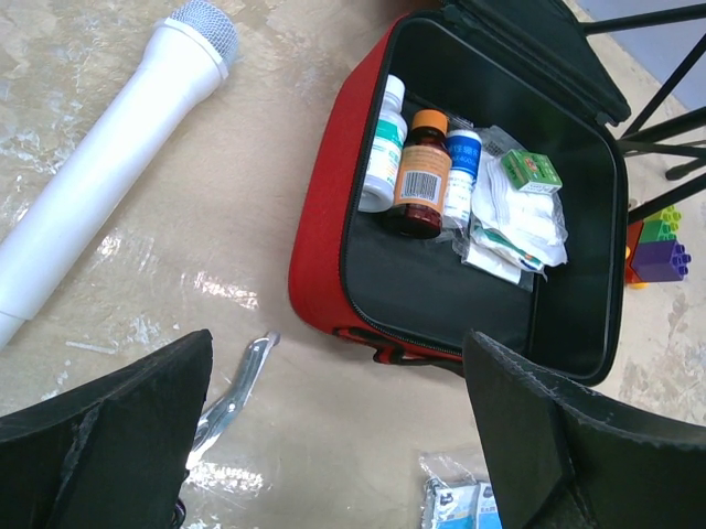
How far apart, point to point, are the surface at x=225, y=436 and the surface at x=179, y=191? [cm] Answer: 16.3 centimeters
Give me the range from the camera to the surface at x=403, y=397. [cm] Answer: 34.2 centimeters
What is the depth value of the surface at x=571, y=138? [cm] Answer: 38.3 centimeters
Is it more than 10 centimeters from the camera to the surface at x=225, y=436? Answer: yes
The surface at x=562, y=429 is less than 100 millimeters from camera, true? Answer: yes
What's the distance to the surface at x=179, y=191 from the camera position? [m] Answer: 0.281 meters
